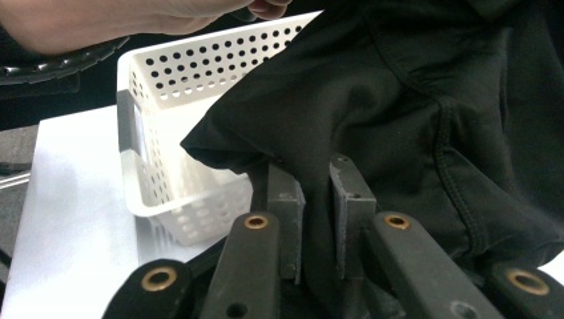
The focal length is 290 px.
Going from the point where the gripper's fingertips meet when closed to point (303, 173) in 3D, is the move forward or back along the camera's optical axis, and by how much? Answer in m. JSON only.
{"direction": "back", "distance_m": 0.022}

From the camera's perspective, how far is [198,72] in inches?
13.85

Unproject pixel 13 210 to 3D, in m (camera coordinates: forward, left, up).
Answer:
(1.080, 1.005, -0.190)

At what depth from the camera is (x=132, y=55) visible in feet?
1.014

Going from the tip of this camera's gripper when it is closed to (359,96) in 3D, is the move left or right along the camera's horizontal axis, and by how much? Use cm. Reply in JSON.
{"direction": "right", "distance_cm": 2.4}

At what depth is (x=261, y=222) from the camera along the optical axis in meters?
0.073

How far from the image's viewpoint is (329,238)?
0.086 m

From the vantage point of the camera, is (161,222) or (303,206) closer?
(303,206)

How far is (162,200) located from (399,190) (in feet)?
0.662

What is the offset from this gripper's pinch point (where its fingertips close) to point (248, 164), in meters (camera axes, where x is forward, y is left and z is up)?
(0.010, 0.023, 0.007)

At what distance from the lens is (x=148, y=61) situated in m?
0.324

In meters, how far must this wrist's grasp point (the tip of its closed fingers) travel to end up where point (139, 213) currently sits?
0.129

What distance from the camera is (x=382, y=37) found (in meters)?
0.136

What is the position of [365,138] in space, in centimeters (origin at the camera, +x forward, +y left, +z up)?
(11.9, -3.5, 0.9)

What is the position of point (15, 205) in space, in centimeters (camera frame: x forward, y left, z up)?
(109.3, 101.2, -17.2)

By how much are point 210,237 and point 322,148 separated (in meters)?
0.195

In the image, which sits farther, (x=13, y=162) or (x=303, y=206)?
(x=13, y=162)

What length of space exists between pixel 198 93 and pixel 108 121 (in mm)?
119

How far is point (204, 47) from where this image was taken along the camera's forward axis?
1.104ft

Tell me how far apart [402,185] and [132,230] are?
0.249 meters

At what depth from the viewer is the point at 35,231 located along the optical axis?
0.271 meters

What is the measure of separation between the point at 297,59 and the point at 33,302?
0.283m

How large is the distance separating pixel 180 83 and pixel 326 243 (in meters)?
0.323

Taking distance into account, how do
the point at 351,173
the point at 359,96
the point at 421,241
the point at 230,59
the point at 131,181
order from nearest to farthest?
the point at 421,241 < the point at 351,173 < the point at 359,96 < the point at 131,181 < the point at 230,59

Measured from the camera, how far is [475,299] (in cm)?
4.8

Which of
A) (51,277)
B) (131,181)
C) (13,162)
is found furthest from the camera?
(13,162)

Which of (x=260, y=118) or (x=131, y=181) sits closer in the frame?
(x=260, y=118)
